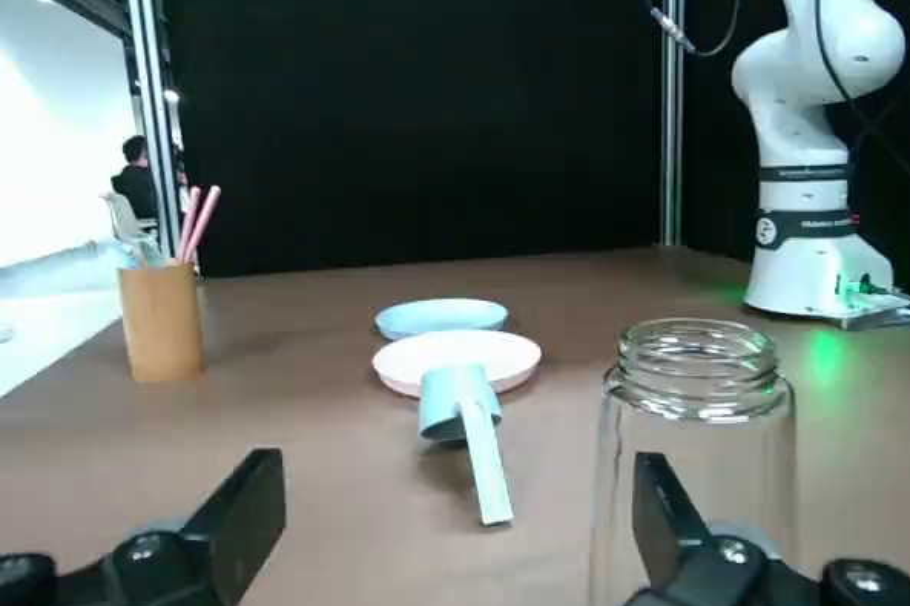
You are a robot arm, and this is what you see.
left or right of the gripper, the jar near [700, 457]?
right

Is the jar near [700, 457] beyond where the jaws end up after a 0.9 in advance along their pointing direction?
yep

